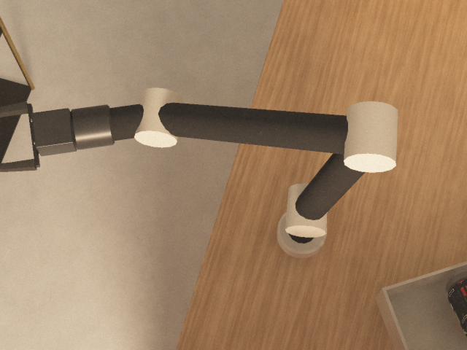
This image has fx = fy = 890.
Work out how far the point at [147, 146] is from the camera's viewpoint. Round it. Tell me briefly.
Estimated at 2.3 m.

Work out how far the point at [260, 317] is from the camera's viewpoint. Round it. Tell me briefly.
Estimated at 1.5 m.

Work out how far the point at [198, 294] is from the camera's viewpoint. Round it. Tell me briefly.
Estimated at 1.5 m.

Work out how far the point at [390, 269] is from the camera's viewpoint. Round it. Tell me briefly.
Estimated at 1.5 m.

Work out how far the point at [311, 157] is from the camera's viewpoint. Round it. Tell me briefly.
Estimated at 1.6 m.

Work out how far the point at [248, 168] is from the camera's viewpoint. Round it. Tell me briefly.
Estimated at 1.6 m.

